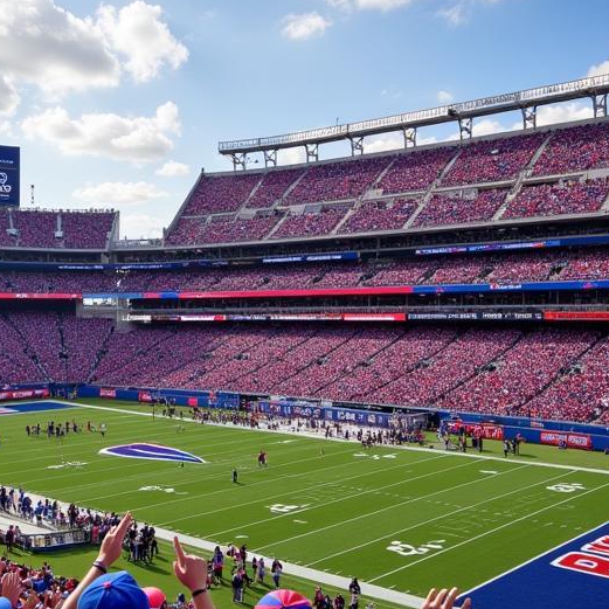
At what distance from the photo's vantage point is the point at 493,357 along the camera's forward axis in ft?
168

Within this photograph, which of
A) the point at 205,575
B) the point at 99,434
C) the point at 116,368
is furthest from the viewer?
the point at 116,368

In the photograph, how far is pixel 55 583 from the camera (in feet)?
51.9

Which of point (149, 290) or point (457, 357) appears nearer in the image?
point (457, 357)

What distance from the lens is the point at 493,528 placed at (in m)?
26.2

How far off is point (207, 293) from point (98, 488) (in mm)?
39954

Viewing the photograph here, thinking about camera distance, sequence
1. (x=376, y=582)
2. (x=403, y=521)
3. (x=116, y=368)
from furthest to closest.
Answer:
(x=116, y=368), (x=403, y=521), (x=376, y=582)

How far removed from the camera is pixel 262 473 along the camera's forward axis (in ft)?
111

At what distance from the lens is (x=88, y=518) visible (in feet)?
80.0

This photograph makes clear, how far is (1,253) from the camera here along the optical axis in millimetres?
72534

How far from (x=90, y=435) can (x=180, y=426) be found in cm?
632

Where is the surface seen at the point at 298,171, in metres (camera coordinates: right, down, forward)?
(-0.85, -13.91, 78.82)

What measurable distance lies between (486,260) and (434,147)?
1659cm

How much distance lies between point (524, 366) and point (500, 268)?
34.1 ft

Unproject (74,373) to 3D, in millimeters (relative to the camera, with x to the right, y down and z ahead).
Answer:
(-21102, 6314, 64722)

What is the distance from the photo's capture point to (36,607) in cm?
1055

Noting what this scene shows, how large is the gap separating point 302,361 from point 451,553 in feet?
114

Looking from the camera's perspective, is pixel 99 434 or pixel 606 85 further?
pixel 606 85

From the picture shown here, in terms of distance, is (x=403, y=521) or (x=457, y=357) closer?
(x=403, y=521)

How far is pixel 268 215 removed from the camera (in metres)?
75.4

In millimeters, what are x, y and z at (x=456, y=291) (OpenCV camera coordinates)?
(10905, -830, 56212)

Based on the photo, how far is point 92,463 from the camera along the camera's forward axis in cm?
3468

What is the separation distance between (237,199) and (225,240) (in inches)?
277
